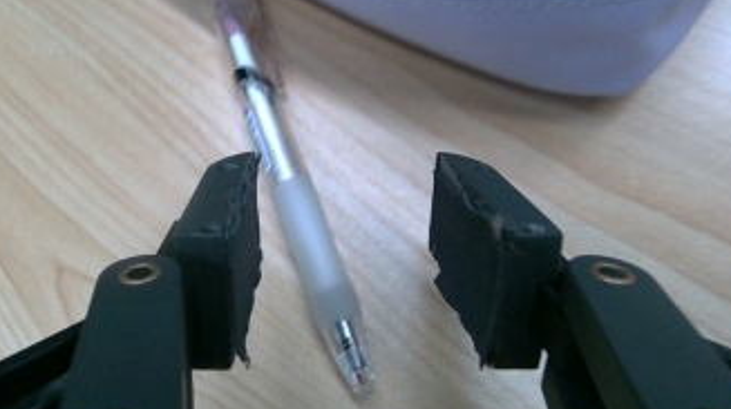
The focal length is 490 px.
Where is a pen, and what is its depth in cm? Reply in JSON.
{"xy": [327, 287], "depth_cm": 12.0}
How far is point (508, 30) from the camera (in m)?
0.12
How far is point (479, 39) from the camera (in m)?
0.12
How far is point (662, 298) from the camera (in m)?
0.06
